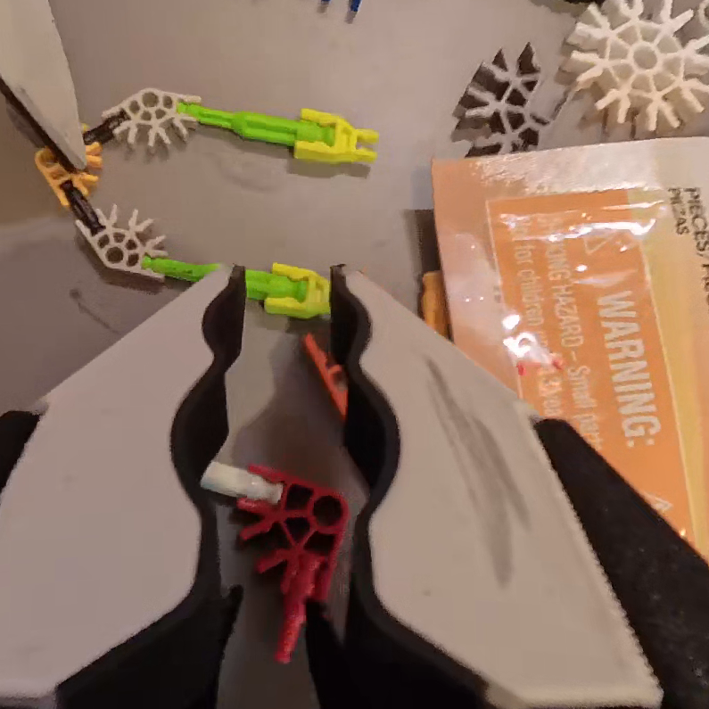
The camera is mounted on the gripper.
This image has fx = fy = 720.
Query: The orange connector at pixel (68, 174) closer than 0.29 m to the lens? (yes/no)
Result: yes
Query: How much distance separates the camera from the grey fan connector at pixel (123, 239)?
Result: 0.159 m
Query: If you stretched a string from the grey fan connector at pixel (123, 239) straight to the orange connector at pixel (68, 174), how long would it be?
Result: 0.019 m
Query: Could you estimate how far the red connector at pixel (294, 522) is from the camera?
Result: 0.155 m
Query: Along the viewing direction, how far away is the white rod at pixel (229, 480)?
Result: 0.150 m
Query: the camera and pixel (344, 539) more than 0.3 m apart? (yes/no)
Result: no
